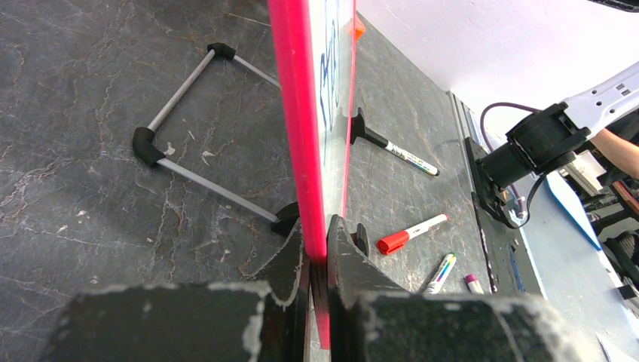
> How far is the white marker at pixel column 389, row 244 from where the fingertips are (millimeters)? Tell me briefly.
147mm.
